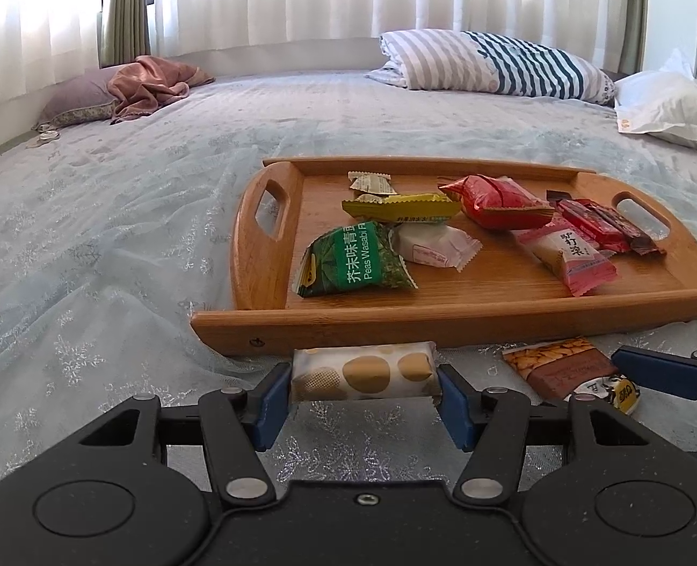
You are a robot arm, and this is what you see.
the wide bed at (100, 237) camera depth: 27 cm
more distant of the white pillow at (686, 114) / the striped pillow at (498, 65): The striped pillow
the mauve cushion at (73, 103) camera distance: 93 cm
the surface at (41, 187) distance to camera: 43 cm
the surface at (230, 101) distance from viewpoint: 94 cm
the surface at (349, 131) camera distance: 58 cm
